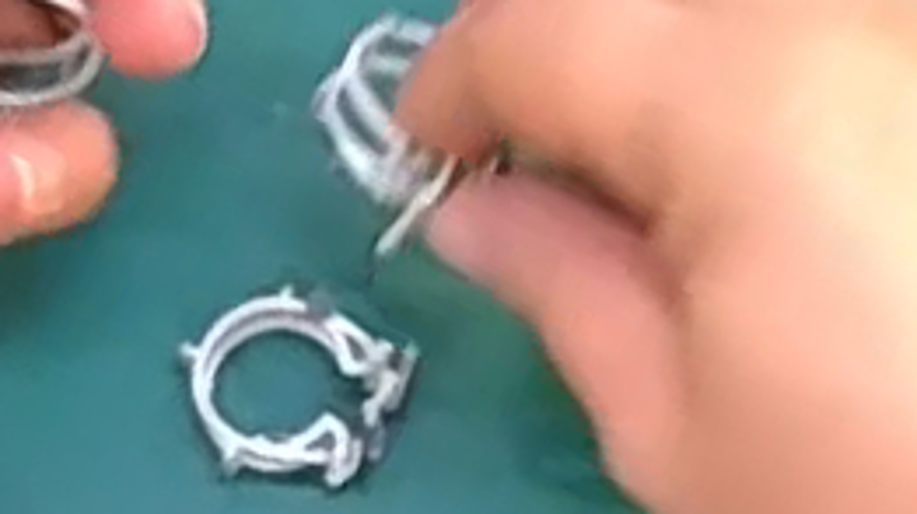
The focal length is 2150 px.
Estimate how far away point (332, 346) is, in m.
0.306
